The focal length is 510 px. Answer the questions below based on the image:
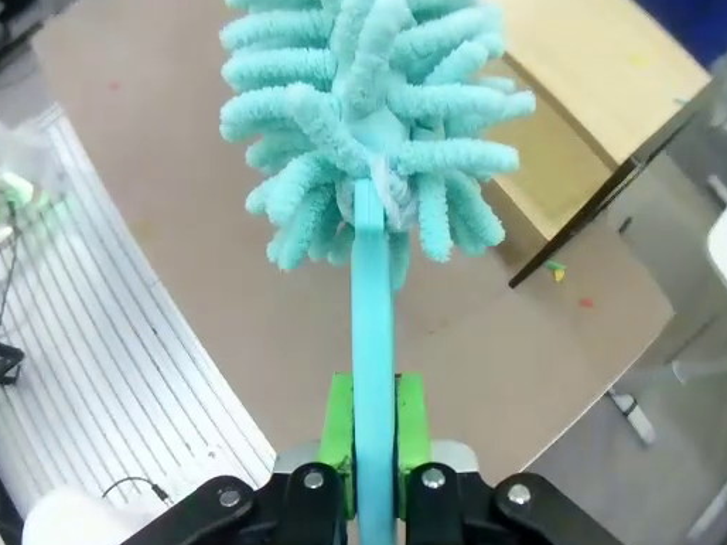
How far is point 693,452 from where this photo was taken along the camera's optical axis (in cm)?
142.4

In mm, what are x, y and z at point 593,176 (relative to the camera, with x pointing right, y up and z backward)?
(278, 117, -568)

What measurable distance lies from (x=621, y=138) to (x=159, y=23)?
84.2 cm

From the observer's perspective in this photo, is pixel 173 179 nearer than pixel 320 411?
No

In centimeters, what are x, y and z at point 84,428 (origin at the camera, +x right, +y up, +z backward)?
(-48.5, -26.9, -76.7)

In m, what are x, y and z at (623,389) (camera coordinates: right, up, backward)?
(0.809, -0.362, -1.421)

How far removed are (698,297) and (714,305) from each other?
0.085 m

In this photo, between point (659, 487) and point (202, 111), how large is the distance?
1698 millimetres

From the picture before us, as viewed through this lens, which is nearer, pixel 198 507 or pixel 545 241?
pixel 198 507

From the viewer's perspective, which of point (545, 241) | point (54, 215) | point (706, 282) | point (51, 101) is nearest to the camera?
point (545, 241)

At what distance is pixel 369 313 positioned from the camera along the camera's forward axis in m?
0.113

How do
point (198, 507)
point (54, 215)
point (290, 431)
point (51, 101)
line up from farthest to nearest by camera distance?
point (51, 101) > point (54, 215) > point (290, 431) > point (198, 507)

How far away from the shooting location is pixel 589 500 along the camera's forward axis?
1.385m

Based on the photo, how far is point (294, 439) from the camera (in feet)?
2.097

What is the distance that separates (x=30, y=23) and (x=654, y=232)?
2911 mm

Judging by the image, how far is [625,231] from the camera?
1.637m

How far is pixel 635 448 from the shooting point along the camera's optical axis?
1435 millimetres

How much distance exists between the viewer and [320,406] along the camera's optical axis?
2.136ft

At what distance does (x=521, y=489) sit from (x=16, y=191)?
3.487 feet

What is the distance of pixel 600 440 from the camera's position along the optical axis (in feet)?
4.734

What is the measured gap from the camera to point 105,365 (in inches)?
31.55

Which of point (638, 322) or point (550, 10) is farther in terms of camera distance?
point (638, 322)

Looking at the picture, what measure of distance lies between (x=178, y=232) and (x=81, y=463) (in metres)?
0.445
